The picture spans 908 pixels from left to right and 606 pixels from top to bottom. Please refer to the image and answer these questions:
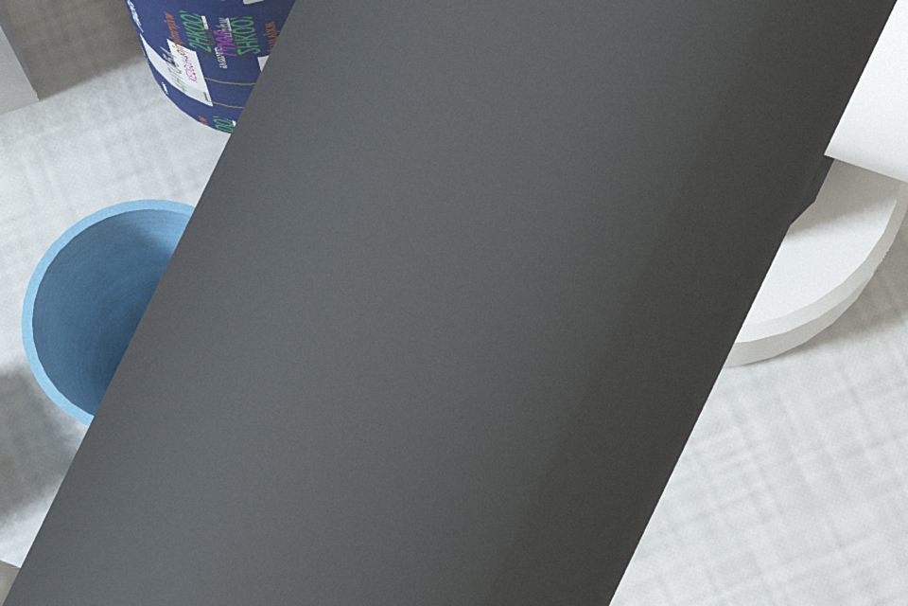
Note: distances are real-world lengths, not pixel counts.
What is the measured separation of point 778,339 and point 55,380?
0.721 ft

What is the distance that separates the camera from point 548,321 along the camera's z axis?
24.3cm

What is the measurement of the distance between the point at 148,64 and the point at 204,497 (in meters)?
0.43

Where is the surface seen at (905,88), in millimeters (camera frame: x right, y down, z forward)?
(102, -48, 442)

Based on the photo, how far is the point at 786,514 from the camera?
614 mm

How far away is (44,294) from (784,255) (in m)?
0.22

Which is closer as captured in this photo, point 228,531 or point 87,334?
point 228,531

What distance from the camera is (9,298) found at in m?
0.64

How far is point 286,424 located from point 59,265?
325 millimetres

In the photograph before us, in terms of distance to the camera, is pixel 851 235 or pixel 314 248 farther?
pixel 851 235

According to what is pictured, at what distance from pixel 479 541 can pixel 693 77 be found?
64 mm

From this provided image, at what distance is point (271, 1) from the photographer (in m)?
0.56

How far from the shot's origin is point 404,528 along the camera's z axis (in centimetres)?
24.0

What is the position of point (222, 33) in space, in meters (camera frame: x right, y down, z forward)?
(-0.068, -0.079, 0.573)

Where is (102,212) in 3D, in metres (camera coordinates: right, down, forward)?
(-0.099, -0.025, 0.552)

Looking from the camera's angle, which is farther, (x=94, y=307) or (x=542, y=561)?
(x=94, y=307)

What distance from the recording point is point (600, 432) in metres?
0.25

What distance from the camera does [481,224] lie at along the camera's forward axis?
241mm

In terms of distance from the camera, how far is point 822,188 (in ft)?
2.00

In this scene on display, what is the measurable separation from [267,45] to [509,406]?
358 mm

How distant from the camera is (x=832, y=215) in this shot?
0.61 metres
